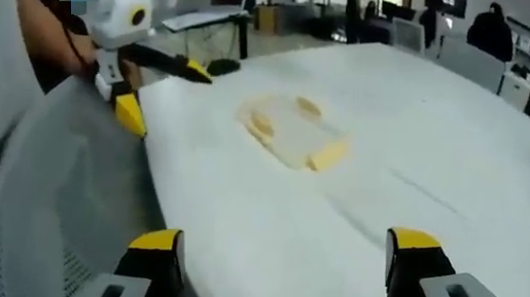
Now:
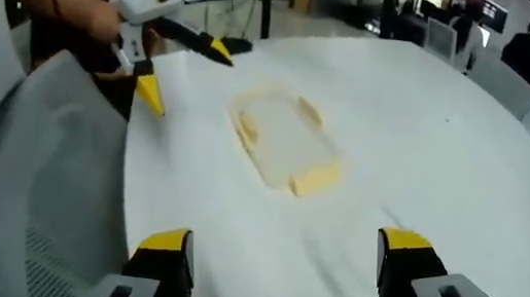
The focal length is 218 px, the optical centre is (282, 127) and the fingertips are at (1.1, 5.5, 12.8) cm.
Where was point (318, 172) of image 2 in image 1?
[330, 151]
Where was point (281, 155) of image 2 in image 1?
[294, 143]
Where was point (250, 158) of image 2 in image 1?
[267, 150]
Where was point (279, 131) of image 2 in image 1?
[287, 125]
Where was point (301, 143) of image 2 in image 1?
[308, 132]
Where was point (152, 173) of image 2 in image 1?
[179, 176]
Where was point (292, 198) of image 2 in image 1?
[312, 174]
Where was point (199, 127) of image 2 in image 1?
[212, 134]
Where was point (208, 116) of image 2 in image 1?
[218, 124]
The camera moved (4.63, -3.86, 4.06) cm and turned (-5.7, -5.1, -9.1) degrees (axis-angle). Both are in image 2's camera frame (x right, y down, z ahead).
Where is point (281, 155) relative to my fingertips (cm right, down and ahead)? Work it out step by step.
Match in image 1: (294, 143)
Lens distortion: small
Without the rotation = (294, 143) rotated by (5.7, 5.1, 9.1) degrees = (313, 125)
Disparity in x = 313 − 281 = 32 px
Pixels from centre = 313 − 282 = 31 px
Depth = (focal length × move right − pixels from centre × move ahead) / disparity = (218 × 4.63 − 31 × 4.06) / 32 = (1009.34 − 125.86) / 32 = 883.48 / 32 = 27.6 cm
Right of the camera = (x − centre x) × depth / focal length = (281 − 282) × 27.6 / 218 = -0.1 cm
Down from the camera = (y − centre y) × depth / focal length = (155 − 127) × 27.6 / 218 = 3.5 cm
Offset = (right, down, depth) − fingertips = (-0.1, 3.5, 27.6) − (1.1, 5.5, 12.8) = (-1.2, -2.0, 14.8) cm
Would closing now pinch that exact spot? no
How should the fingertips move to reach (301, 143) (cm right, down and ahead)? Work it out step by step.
Match in image 1: (308, 132)
Lens distortion: small
Without the rotation = (308, 132) rotated by (5.7, 5.1, 9.1) degrees = (329, 116)
Disparity in x = 329 − 301 = 28 px
Pixels from centre = 329 − 282 = 47 px
Depth = (focal length × move right − pixels from centre × move ahead) / disparity = (218 × 4.63 − 47 × 4.06) / 28 = (1009.34 − 190.82) / 28 = 818.52 / 28 = 29.2 cm
Right of the camera ≈ 2.4 cm
Down from the camera ≈ 2.1 cm
Offset = (right, down, depth) − fingertips = (2.4, 2.1, 29.2) − (1.1, 5.5, 12.8) = (1.3, -3.4, 16.4) cm
Would closing now pinch that exact spot? no
